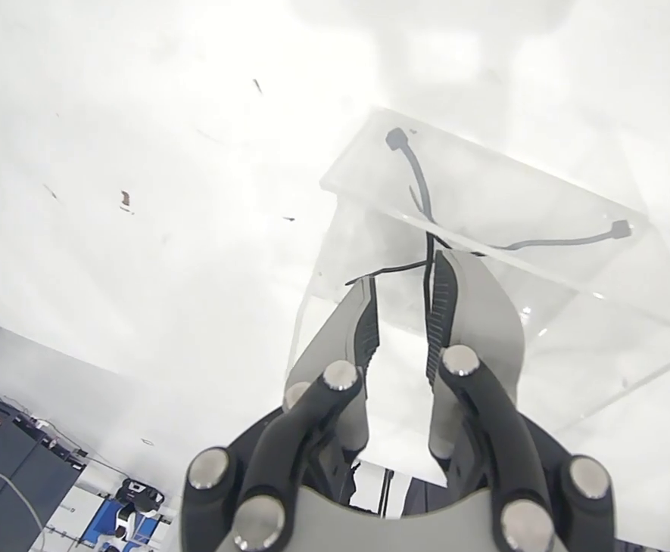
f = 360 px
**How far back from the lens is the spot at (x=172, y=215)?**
It's 164 millimeters away.

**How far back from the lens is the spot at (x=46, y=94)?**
It's 142 millimeters away.

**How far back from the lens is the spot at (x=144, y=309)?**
It's 230 millimeters away.

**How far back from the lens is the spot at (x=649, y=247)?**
It's 94 millimeters away.

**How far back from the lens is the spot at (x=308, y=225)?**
It's 140 millimeters away.

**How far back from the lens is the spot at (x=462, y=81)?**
It's 88 millimeters away.

